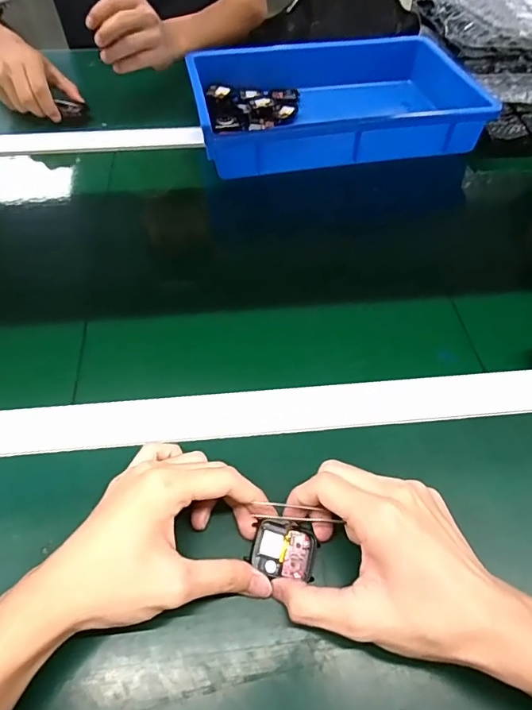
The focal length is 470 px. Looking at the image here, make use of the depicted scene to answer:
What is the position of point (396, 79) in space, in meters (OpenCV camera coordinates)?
(0.211, -0.444, 0.754)

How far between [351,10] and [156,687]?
2.929ft

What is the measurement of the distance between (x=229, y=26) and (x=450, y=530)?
32.31 inches

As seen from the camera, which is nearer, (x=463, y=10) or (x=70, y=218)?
(x=463, y=10)

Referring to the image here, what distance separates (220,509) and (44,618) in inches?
4.96

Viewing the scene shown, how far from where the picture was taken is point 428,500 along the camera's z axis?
0.980ft

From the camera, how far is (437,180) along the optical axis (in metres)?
0.704

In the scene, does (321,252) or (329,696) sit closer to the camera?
(329,696)

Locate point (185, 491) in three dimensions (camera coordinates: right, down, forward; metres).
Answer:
(-0.051, 0.086, 0.293)

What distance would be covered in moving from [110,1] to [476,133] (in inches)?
19.44

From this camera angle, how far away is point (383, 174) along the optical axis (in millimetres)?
751

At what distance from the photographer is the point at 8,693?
0.811ft

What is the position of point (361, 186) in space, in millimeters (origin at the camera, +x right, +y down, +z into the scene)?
(160, -283, 782)

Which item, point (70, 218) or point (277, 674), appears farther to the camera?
point (70, 218)

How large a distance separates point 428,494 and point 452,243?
557 mm

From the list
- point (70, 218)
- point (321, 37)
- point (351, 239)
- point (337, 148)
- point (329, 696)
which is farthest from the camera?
point (70, 218)

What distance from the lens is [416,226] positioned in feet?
2.537

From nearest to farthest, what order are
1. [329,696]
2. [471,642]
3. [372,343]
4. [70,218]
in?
[471,642], [329,696], [372,343], [70,218]

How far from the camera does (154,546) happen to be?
279mm

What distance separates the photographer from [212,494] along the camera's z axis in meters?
0.302

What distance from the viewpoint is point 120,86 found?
2.970 feet

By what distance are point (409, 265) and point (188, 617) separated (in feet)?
2.235

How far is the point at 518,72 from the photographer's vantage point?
0.685 meters
